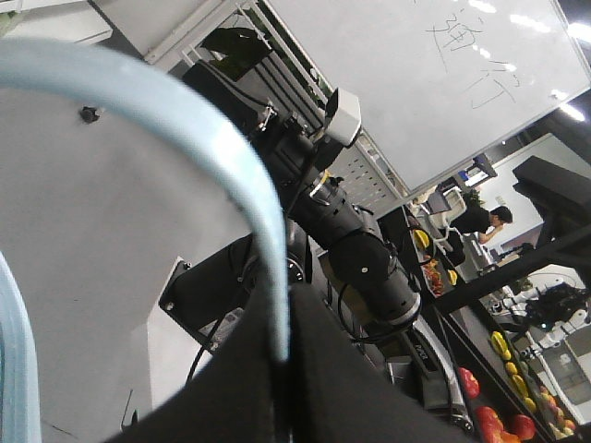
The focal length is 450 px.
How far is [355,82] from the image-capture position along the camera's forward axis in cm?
198.0

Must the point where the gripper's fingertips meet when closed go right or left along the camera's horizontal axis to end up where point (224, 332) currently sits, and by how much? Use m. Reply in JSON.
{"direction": "left", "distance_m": 0.064}

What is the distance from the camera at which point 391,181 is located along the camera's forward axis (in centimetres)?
221.0

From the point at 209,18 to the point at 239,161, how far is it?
92.01 inches

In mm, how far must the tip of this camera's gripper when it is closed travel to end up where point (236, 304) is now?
390

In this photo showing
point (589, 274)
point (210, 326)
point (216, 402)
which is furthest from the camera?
point (589, 274)

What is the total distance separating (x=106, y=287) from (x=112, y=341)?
0.599 ft

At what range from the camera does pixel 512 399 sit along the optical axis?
1.94 meters

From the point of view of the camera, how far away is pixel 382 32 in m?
1.87

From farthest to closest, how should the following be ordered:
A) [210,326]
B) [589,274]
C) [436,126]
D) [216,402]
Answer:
1. [436,126]
2. [589,274]
3. [210,326]
4. [216,402]

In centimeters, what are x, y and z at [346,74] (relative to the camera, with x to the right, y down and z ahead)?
(26.8, -55.6, 196.2)

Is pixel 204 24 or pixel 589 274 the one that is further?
pixel 204 24

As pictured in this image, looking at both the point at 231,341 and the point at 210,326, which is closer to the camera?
the point at 231,341

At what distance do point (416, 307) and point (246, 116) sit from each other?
0.27 m

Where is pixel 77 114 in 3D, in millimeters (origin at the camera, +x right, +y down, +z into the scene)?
(-825, -354, 1829)

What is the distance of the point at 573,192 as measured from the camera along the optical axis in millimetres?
1578

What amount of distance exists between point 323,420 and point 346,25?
6.457 feet

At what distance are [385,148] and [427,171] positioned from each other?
0.783 ft

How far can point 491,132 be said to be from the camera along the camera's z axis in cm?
207.2

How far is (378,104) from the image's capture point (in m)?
2.02

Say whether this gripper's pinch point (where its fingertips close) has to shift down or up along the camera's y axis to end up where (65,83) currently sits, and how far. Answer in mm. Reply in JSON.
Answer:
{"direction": "up", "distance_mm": 51}

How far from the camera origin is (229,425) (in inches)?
2.40

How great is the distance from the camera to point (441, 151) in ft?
6.97

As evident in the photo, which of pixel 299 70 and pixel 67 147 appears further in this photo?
pixel 299 70

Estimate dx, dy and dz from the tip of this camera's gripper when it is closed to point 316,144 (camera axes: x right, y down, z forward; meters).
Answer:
(0.029, -0.084, 0.292)

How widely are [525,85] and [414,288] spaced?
182.1cm

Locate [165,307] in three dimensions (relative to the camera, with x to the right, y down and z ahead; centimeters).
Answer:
(-13.8, 12.1, 53.3)
